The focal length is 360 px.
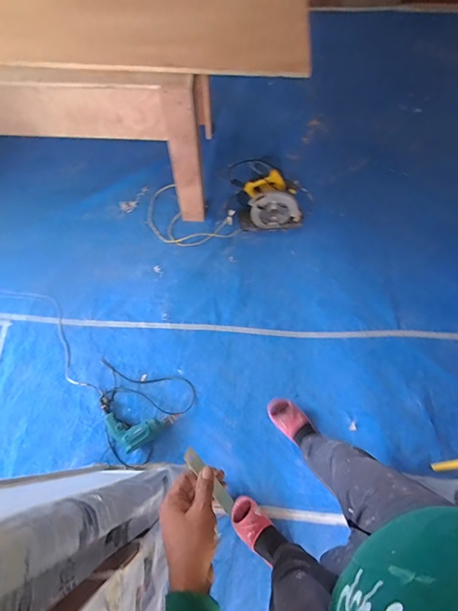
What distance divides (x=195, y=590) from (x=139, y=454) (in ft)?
3.430

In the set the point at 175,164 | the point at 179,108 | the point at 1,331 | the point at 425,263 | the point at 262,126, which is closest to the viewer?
the point at 179,108

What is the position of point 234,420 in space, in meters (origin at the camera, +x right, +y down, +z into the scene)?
(0.020, 0.454, 1.434)

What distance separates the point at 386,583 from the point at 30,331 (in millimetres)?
1606

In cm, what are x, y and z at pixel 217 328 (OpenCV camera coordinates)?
(-5.0, 9.7, 157.0)

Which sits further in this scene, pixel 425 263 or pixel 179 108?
pixel 425 263

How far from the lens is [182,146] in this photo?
1.330 meters

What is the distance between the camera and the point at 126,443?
4.417 feet

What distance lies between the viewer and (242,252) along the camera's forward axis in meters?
1.708

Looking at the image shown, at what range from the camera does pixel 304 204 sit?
5.784 feet

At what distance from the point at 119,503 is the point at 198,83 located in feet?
5.385

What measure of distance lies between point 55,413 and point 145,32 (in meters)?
1.485

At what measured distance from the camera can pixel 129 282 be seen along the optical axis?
65.37 inches

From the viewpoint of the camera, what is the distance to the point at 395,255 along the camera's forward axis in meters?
1.776

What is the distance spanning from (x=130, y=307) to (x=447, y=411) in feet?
4.478

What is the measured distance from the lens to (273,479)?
135.1 centimetres

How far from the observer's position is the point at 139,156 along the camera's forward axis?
177.1 centimetres

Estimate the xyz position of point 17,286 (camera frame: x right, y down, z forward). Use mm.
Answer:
(-958, -85, 1647)

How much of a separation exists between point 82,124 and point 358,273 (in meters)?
1.300

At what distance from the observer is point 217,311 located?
1.595 metres

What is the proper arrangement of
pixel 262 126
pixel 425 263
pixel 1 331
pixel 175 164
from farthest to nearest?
pixel 262 126
pixel 425 263
pixel 1 331
pixel 175 164

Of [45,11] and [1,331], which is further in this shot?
[1,331]

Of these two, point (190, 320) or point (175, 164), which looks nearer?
point (175, 164)
